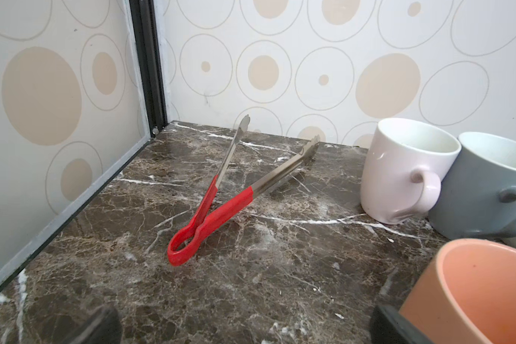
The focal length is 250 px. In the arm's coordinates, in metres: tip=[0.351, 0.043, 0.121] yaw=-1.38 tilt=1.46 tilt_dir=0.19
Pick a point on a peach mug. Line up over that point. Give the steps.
Peach mug: at (513, 326)
Where the gripper would land: below the picture
Offset right in the picture: about 0.188 m
Offset up in the picture: about 0.039 m
Picture right, in the arm's axes = (cos(yaw), sin(yaw)) = (cos(-1.38), sin(-1.38)) = (0.190, -0.982)
Picture up, in the arm's axes = (-sin(yaw), cos(yaw)) = (0.982, 0.190)
Move = offset right * picture right + offset up * picture up = 0.188 * (0.190, -0.982) + 0.039 * (0.982, 0.190) = (0.074, -0.177) m
Goal = tip + move = (0.351, 0.043) + (0.074, -0.177) = (0.425, -0.134) m
Distance to move = sqrt(0.074^2 + (-0.177)^2) = 0.192 m
Lined up already (within 0.02 m)? 0.192 >= 0.02, so no
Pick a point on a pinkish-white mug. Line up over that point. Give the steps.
Pinkish-white mug: at (404, 170)
Where the gripper would land: below the picture
Offset right in the picture: about 0.166 m
Offset up in the picture: about 0.167 m
Picture right, in the arm's axes = (cos(yaw), sin(yaw)) = (cos(-1.38), sin(-1.38)) = (0.190, -0.982)
Picture up, in the arm's axes = (-sin(yaw), cos(yaw)) = (0.982, 0.190)
Move = offset right * picture right + offset up * picture up = 0.166 * (0.190, -0.982) + 0.167 * (0.982, 0.190) = (0.196, -0.131) m
Goal = tip + move = (0.351, 0.043) + (0.196, -0.131) = (0.547, -0.088) m
Distance to move = sqrt(0.196^2 + (-0.131)^2) = 0.236 m
Lined up already (within 0.02 m)? 0.236 >= 0.02, so no
